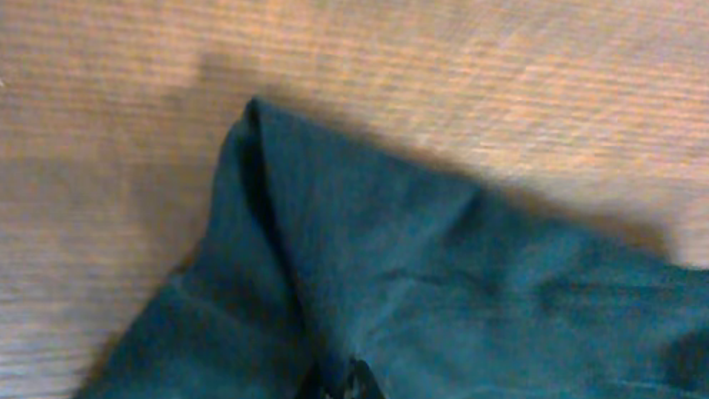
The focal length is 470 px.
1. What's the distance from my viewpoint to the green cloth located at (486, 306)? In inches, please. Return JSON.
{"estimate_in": 4.9}
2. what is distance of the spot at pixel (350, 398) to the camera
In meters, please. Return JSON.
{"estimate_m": 0.075}
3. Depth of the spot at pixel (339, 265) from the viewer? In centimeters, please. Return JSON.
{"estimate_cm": 11.1}
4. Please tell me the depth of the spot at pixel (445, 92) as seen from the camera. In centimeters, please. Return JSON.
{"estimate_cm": 11.6}
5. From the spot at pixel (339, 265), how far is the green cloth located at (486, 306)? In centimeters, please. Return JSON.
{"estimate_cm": 4.3}
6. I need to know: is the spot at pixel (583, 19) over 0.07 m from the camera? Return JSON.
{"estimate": true}
